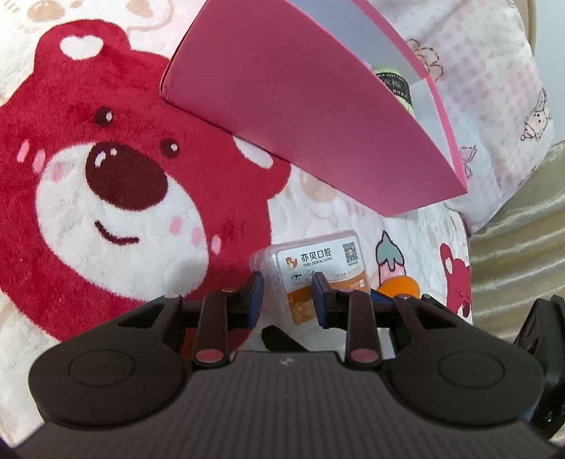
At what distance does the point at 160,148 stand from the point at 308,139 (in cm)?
10.7

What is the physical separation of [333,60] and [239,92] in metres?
0.06

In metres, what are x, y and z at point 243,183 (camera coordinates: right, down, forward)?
(-0.030, -0.025, 0.187)

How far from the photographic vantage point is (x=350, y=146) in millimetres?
193

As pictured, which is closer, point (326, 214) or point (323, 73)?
point (323, 73)

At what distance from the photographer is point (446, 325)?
7.1 centimetres

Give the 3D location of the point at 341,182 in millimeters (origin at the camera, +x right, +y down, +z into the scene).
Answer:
(53, -33, 244)

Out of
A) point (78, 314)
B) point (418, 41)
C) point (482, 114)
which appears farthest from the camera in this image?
point (482, 114)

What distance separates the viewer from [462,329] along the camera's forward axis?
0.06m

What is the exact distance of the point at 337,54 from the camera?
0.12 meters

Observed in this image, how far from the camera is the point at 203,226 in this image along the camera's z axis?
0.16 m

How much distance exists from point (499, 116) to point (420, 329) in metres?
0.51

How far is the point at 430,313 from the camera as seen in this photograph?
0.08 metres

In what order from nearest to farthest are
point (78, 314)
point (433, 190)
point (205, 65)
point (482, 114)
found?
point (78, 314)
point (205, 65)
point (433, 190)
point (482, 114)

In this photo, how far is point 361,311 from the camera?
0.08 meters

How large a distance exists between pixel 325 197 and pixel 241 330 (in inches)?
5.64

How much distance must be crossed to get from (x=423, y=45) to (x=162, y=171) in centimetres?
39.5

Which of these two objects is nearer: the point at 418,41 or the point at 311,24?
the point at 311,24

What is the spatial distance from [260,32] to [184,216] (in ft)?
0.37

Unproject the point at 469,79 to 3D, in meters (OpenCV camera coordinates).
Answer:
(0.312, -0.234, 0.318)

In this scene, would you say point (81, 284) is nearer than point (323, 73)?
Yes

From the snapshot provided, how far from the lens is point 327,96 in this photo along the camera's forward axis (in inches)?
5.88

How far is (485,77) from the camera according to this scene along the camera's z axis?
0.31 metres
